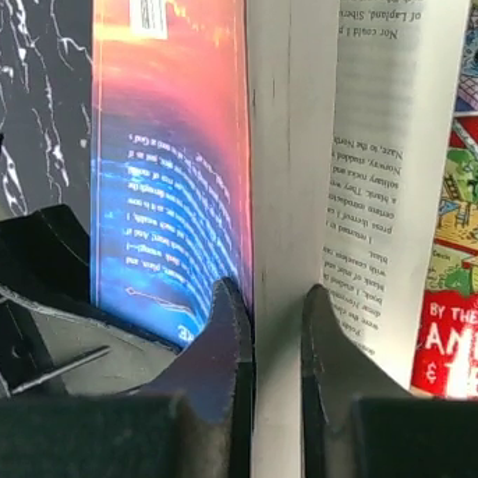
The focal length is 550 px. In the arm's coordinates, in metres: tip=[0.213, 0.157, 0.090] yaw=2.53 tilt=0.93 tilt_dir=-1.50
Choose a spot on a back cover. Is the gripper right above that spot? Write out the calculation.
Back cover: pixel (170, 152)
Going straight down, the gripper lands at: (387, 257)
Offset right in the picture ≈ -0.041 m
Offset up in the picture ≈ 0.039 m
Picture right, in the arm's axes = (cos(yaw), sin(yaw)) = (cos(2.53), sin(2.53)) = (-0.819, 0.574)
Picture up, in the arm's axes = (-sin(yaw), cos(yaw)) = (-0.574, -0.819)
Move = offset right × picture right + offset up × picture up = -0.041 × (-0.819, 0.574) + 0.039 × (-0.574, -0.819) = (0.011, -0.055) m
New position = tip + move = (0.213, 0.157) + (0.011, -0.055) = (0.224, 0.102) m
Distance to move = √(0.011² + (-0.055)²) = 0.056 m
Lined up (within 0.02 m)? 0.056 ≥ 0.02, so no
